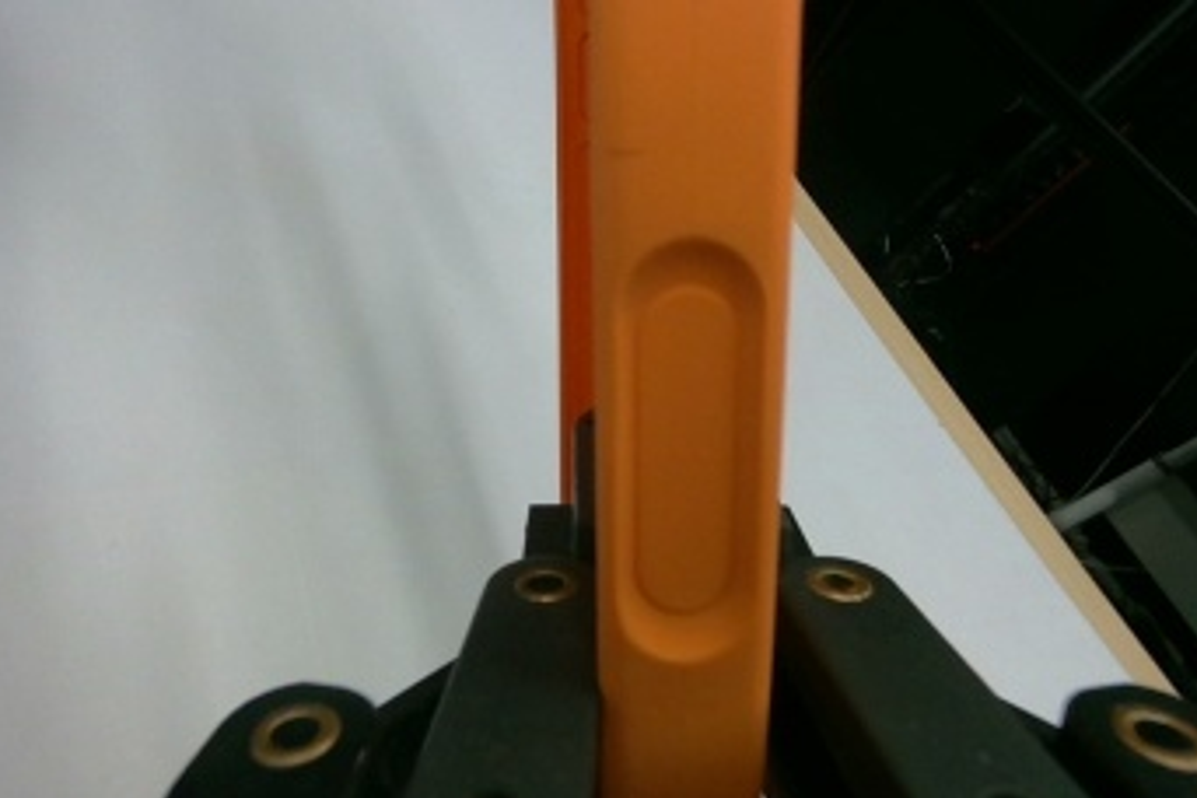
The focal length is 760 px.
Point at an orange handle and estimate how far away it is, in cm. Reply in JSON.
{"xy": [694, 75], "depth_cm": 4.9}
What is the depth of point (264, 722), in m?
0.06
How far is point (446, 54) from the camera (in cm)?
41.1
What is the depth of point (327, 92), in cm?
33.5
